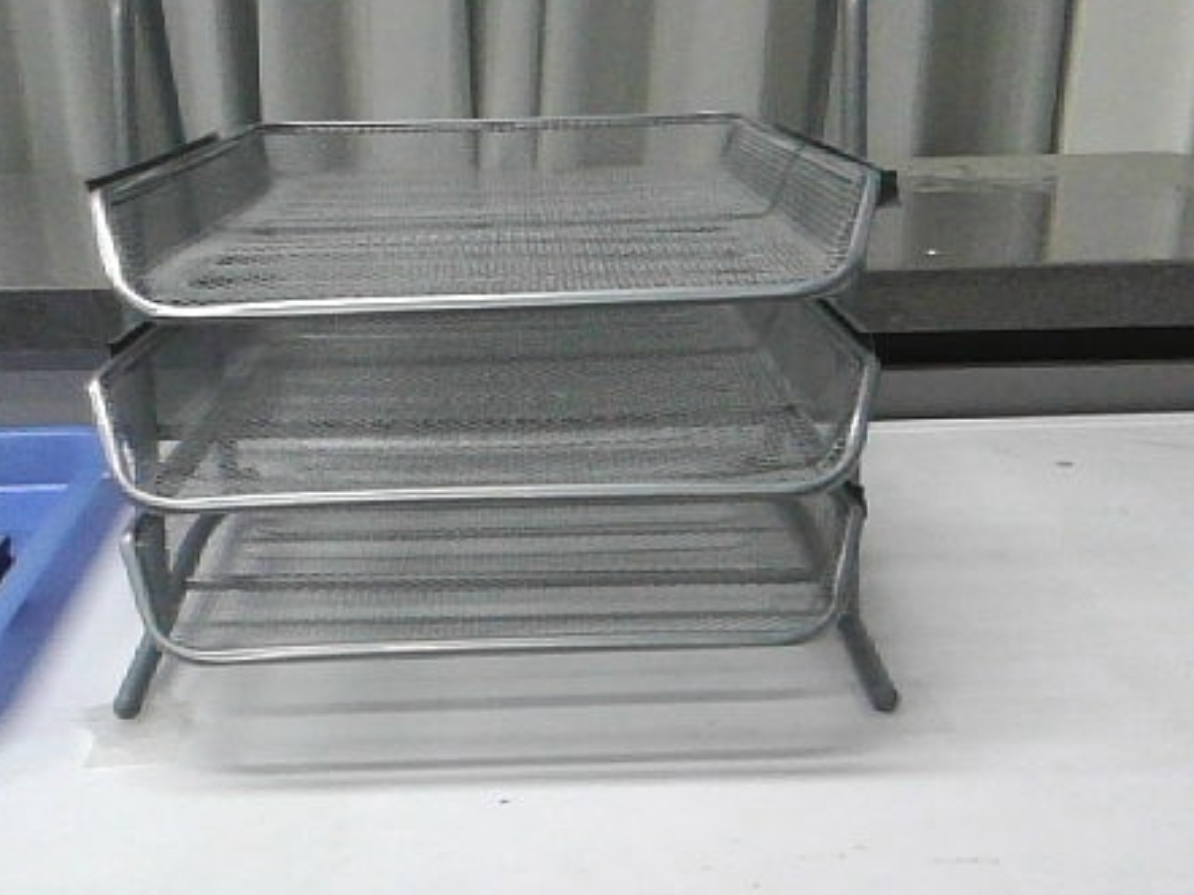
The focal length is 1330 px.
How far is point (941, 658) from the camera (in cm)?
53.6
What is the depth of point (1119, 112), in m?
1.35
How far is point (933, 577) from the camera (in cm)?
60.8
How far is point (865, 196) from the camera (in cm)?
45.3
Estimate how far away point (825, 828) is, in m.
0.43
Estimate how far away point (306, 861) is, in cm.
41.7
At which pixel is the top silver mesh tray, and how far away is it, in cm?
(460, 185), 71.5 cm
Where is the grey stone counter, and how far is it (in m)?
(1022, 244), 1.406 m
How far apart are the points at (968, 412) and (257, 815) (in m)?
0.57
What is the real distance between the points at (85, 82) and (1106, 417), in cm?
104.2
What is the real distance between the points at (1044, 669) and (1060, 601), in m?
0.07
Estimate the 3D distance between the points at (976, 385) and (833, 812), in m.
0.48
